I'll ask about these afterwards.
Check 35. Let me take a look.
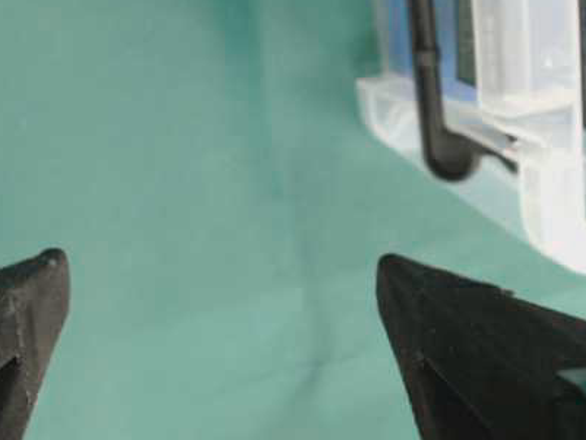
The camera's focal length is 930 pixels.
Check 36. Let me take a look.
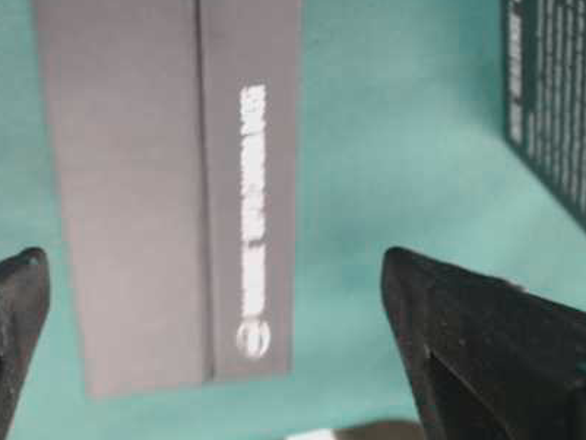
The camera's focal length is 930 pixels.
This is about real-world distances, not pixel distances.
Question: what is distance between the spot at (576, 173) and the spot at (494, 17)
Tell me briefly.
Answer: About 2.2 inches.

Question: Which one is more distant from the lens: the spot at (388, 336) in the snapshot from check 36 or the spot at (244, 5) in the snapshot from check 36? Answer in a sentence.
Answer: It would be the spot at (388, 336) in the snapshot from check 36.

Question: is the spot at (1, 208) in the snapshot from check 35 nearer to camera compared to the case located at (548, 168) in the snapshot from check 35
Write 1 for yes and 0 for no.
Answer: 0

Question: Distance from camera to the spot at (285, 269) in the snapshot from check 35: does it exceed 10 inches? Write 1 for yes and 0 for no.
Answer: 1

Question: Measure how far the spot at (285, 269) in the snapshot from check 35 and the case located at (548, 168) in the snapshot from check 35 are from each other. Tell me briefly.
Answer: Around 7.3 inches, point to point.

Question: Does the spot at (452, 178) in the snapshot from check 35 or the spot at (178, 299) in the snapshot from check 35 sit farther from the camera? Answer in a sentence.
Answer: The farther one is the spot at (178, 299) in the snapshot from check 35.

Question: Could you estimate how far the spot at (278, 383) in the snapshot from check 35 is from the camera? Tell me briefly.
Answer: Close to 18.5 inches.

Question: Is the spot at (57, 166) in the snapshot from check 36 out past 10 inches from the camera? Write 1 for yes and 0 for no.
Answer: 0

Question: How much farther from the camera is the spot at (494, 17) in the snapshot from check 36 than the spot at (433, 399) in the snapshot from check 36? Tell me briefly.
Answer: About 6.1 inches.

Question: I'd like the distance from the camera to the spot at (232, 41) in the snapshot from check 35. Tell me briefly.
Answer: Somewhere near 15.9 inches.

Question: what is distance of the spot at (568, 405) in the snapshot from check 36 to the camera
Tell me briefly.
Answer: 3.7 inches.

